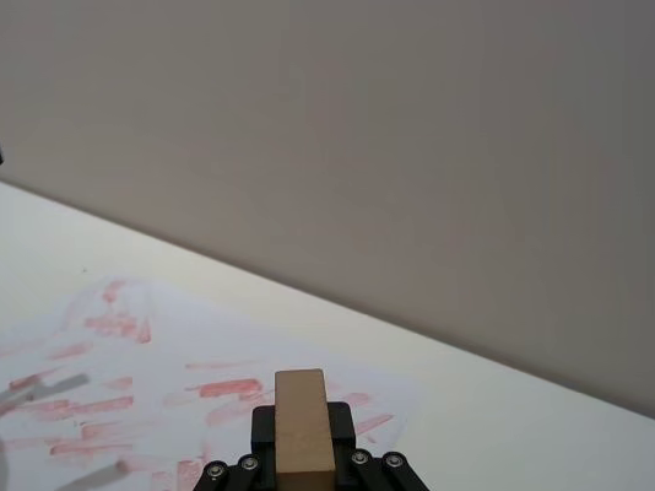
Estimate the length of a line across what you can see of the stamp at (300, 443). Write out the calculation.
Real size ≈ 1.8 cm
Edge pixels: (275, 445), (333, 442)
Size in the image = √((333 − 275)² + (445 − 442)²) = 58 px
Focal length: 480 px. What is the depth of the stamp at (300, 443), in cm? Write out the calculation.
Depth = focal length × real size ÷ size in the image = 480 × 1.8 ÷ 58 = 14.9 cm
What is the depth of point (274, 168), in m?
0.392
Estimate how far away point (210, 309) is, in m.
0.406
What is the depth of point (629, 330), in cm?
30.8
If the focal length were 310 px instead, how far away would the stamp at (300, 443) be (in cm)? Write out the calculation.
Depth = focal length × real size ÷ size in the image = 310 × 1.8 ÷ 58 = 9.6 cm
